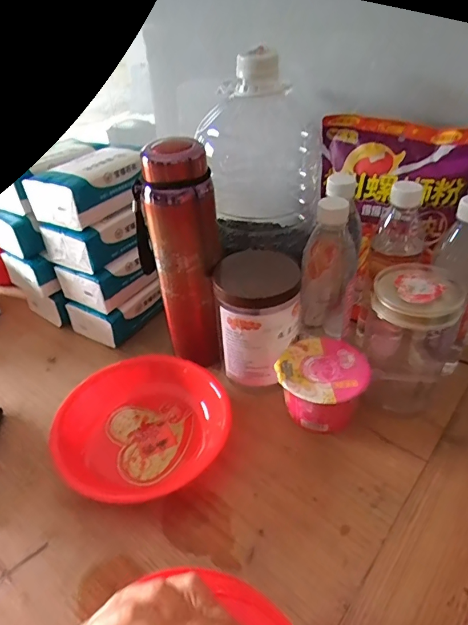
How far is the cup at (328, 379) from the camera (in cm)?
51.4
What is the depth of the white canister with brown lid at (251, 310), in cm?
53.8
